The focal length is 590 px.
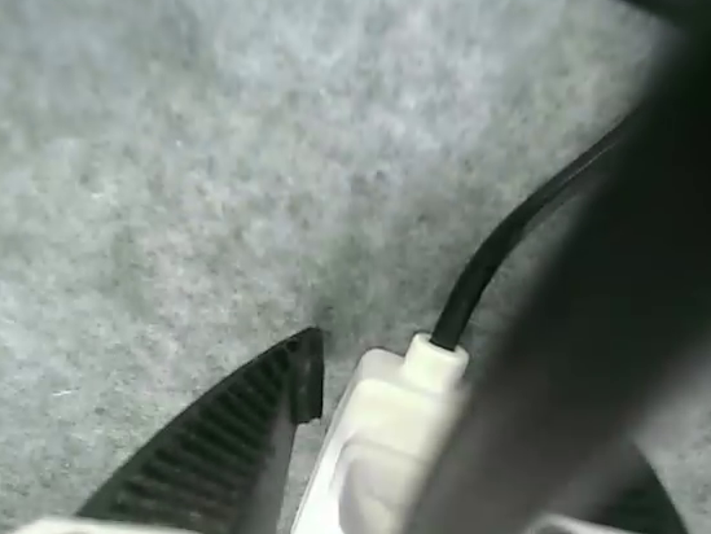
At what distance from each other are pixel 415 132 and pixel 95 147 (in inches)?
2.21

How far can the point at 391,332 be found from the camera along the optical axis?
0.124 meters

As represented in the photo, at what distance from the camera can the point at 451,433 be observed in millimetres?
104

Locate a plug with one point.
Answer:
(381,471)

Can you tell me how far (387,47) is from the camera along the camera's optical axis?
0.093 metres

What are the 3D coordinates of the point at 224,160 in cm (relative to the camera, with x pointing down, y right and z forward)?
(-1.9, -2.3, 10.4)

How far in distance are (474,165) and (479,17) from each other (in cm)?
2.4

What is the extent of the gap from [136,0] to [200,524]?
77mm

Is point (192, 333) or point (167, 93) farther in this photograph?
point (192, 333)

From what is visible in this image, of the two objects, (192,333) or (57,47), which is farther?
(192,333)

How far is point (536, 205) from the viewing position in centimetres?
10.5

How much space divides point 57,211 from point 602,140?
9.9 centimetres

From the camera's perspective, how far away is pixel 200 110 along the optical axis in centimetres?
10.0

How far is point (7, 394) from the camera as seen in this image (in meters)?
0.137

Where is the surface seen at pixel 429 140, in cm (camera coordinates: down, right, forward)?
(-2.2, 1.3, 10.1)

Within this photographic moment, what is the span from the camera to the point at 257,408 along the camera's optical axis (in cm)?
10.1

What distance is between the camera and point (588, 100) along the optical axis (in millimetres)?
95

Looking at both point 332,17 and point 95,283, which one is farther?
point 95,283
